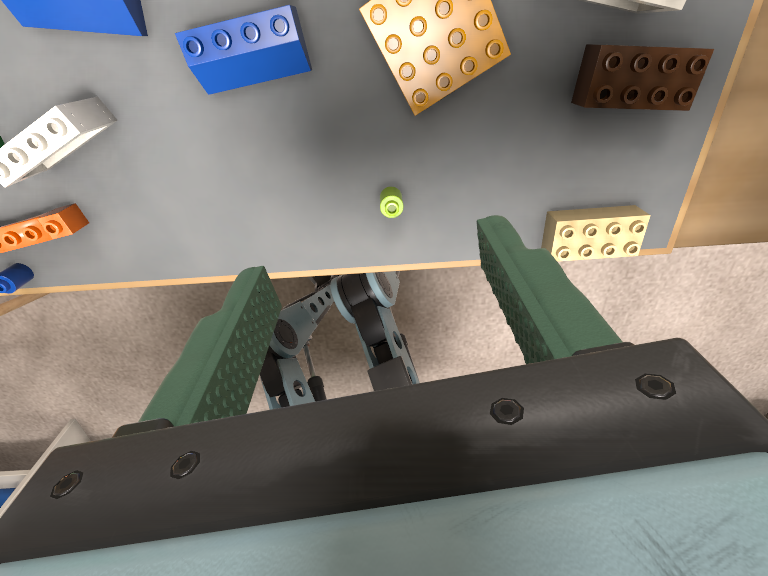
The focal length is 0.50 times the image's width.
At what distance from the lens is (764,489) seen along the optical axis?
0.04 metres

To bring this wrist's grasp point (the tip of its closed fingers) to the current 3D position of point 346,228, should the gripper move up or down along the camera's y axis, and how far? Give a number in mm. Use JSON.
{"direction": "up", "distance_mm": 35}

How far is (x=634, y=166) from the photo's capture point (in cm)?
27.3

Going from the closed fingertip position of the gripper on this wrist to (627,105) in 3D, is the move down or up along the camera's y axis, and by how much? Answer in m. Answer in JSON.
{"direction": "up", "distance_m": 0.099}

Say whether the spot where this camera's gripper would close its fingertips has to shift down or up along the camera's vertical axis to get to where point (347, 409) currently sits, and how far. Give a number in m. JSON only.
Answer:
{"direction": "down", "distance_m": 0.029}

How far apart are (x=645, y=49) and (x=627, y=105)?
0.093 ft

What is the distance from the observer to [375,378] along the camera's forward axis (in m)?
0.67

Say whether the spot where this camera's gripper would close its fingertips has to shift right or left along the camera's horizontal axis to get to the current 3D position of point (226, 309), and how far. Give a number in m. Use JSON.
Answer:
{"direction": "left", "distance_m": 0.046}

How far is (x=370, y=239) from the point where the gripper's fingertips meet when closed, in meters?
0.15

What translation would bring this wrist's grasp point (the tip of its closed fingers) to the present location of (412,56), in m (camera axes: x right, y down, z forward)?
(0.020, -0.125, 0.077)

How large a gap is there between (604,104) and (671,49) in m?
0.04

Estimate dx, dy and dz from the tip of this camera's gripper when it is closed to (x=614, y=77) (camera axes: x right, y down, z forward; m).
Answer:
(0.135, -0.111, 0.074)

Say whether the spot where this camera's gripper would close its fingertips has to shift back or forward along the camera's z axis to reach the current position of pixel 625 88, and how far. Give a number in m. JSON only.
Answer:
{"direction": "forward", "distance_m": 0.076}

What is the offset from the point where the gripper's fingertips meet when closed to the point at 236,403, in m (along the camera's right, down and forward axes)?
(-0.037, 0.041, -0.041)

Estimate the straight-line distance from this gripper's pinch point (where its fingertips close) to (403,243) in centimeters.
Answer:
15.1

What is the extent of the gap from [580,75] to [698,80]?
0.208 feet

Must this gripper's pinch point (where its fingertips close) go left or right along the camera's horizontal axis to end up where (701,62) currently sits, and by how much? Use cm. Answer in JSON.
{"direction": "right", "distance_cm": 18.1}

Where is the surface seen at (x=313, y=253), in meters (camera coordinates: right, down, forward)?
(-0.054, -0.026, 0.303)

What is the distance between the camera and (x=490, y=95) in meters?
0.25

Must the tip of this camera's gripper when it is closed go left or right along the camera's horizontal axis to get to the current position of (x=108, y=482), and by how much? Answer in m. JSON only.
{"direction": "left", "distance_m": 0.040}
